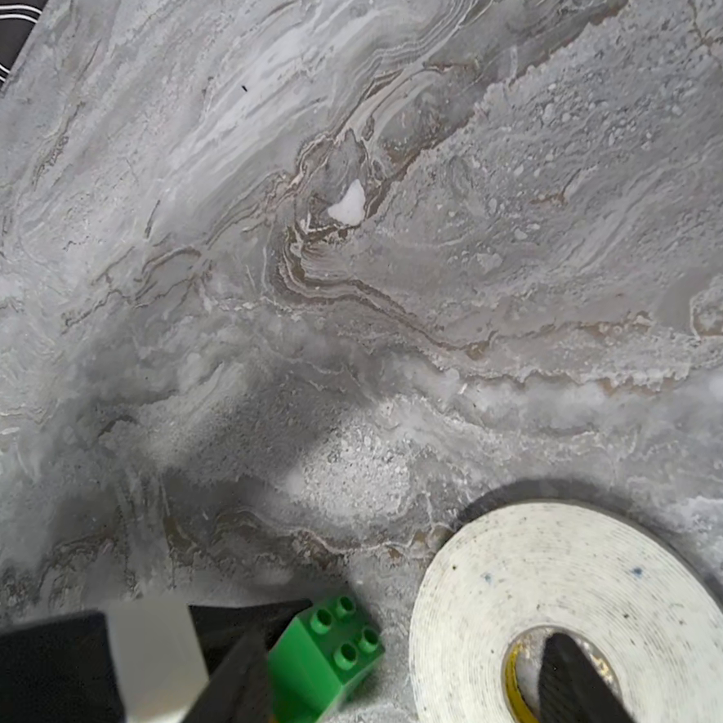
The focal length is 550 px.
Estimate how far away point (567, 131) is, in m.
0.21
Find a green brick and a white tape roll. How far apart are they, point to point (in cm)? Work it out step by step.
Green brick: at (325, 655), depth ≈ 22.1 cm
White tape roll: at (548, 563), depth ≈ 19.7 cm
Offset in the image plane ≈ 9.4 cm
Depth offset = 22.1 - 19.7 = 2.4 cm
Total distance = √(offset in the image plane² + depth offset²) = √(9.4² + 2.4²) = 9.7 cm
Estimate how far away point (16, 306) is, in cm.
40.5
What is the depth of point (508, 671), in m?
0.20
